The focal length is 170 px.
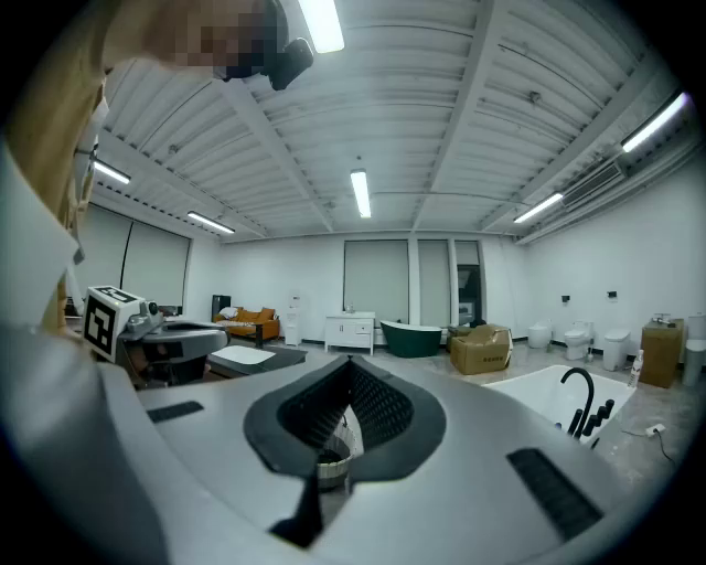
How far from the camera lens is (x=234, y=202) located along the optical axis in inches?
107.42

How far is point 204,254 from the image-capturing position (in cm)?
405.4

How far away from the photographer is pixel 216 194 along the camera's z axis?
239.6cm

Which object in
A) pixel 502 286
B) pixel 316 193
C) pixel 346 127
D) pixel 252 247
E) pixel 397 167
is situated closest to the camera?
pixel 346 127

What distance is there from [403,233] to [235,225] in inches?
171.32

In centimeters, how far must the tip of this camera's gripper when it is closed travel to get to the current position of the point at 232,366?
103.9

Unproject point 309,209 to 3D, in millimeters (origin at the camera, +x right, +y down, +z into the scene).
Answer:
(-859, -1371, 3203)

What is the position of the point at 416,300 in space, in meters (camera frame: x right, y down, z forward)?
(1.481, 0.555, 3.645)

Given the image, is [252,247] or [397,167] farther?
[252,247]

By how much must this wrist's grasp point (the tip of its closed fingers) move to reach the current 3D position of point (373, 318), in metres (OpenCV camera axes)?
(0.442, 0.787, 3.154)

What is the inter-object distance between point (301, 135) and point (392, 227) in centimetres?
270.5

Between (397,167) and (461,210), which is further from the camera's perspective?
(461,210)

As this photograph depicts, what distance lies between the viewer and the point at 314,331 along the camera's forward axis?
153.67 inches

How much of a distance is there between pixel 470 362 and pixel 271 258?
490.6cm

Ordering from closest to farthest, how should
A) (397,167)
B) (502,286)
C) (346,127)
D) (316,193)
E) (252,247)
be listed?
(346,127), (397,167), (316,193), (502,286), (252,247)

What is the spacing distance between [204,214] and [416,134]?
172.48 inches

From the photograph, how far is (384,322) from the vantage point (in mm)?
3216

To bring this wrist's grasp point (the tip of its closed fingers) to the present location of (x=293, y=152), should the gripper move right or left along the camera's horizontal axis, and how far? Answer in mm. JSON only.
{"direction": "left", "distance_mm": 715}

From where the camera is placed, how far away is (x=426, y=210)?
2.81 meters

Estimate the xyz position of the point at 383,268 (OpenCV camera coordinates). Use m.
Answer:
(0.763, -0.187, 3.965)

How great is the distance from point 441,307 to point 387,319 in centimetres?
132.4

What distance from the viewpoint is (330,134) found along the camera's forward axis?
1.51 m

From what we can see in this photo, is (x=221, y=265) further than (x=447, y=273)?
Yes

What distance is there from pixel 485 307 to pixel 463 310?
0.55m

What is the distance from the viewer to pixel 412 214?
3.31m

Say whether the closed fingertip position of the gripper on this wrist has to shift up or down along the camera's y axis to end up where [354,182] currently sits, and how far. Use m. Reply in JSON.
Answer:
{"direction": "up", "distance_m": 1.218}

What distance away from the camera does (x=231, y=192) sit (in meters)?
2.40
